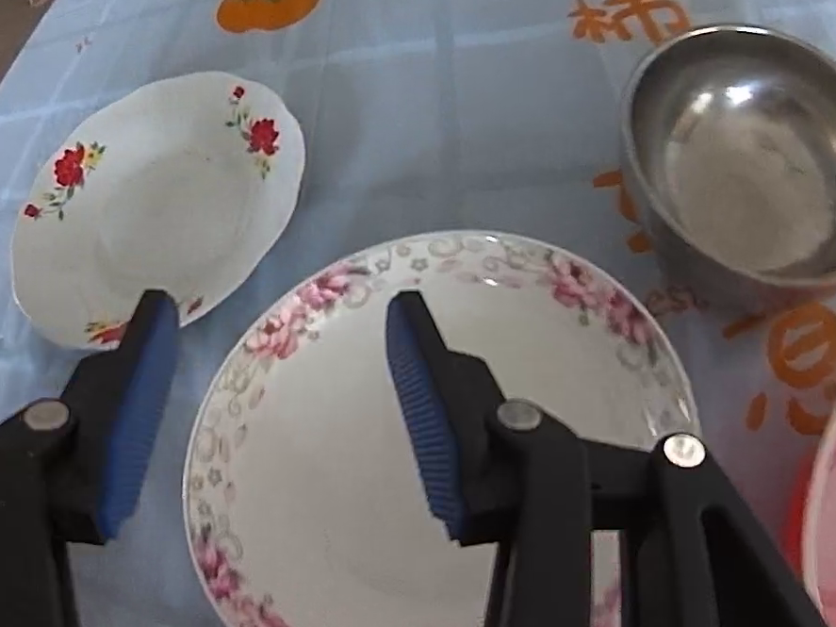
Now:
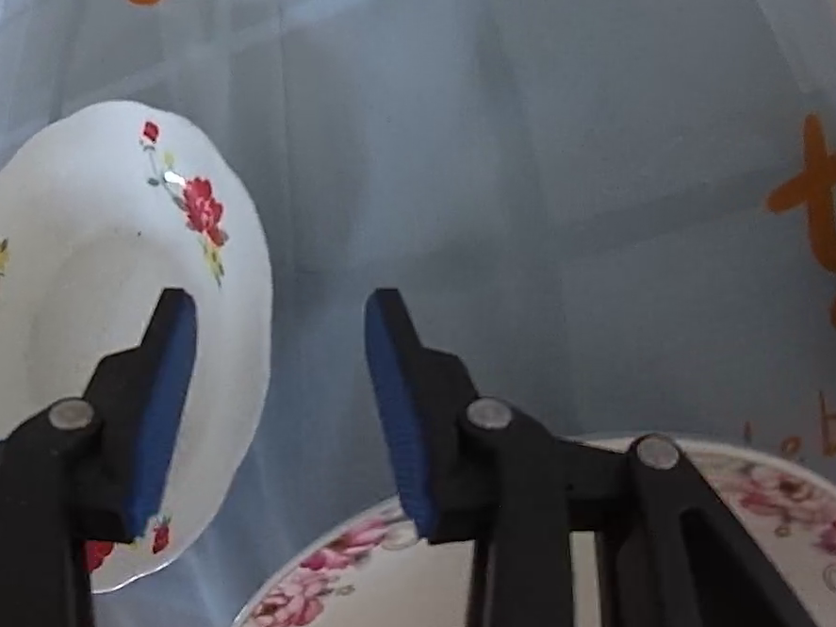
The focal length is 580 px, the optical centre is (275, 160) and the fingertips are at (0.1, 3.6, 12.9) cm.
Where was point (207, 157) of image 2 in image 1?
[276, 108]
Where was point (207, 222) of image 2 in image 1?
[265, 144]
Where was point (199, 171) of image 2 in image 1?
[268, 115]
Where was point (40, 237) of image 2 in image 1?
[130, 148]
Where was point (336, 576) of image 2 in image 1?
[312, 317]
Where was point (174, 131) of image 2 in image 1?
[256, 93]
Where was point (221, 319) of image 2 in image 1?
[260, 196]
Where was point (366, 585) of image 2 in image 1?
[327, 337]
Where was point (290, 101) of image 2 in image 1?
[322, 102]
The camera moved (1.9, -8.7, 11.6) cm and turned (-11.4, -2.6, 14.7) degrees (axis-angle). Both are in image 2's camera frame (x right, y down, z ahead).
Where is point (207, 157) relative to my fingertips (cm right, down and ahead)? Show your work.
Match in image 1: (276, 108)
Lens distortion: small
Corrected for the turn = (276, 108) rotated by (11.4, 2.6, -14.7) degrees = (274, -13)
Shift in y = -13 - 157 = -170 px
Pixels from centre = -13 - 160 = -173 px
Depth = (focal length * move down - pixels from centre * move ahead) / shift = (580 * (-8.7) - (-173) * 11.6) / (-170) = (-5046 - (-2006.8)) / (-170) = -3039.2 / (-170) = 17.9 cm
Right of the camera = (x - centre x) * depth / focal length = (207 - 275) * 17.9 / 580 = -2.1 cm
Down from the camera = (y - centre y) * depth / focal length = (157 - 160) * 17.9 / 580 = -0.1 cm
Offset = (right, down, depth) - fingertips = (-2.1, -0.1, 17.9) - (0.1, 3.6, 12.9) = (-2.2, -3.7, 5.0) cm
Between the fingers? no
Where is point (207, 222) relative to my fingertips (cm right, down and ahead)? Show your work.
Match in image 1: (265, 144)
Lens distortion: small
Corrected for the turn = (265, 144) rotated by (11.4, 2.6, -14.7) degrees = (272, 27)
Shift in y = 27 - 222 = -195 px
Pixels from centre = 27 - 160 = -133 px
Depth = (focal length * move down - pixels from centre * move ahead) / shift = (580 * (-8.7) - (-133) * 11.6) / (-195) = (-5046 - (-1542.8)) / (-195) = -3503.2 / (-195) = 18.0 cm
Right of the camera = (x - centre x) * depth / focal length = (207 - 275) * 18.0 / 580 = -2.1 cm
Down from the camera = (y - centre y) * depth / focal length = (222 - 160) * 18.0 / 580 = 1.9 cm
Offset = (right, down, depth) - fingertips = (-2.1, 1.9, 18.0) - (0.1, 3.6, 12.9) = (-2.2, -1.7, 5.1) cm
Between the fingers? no
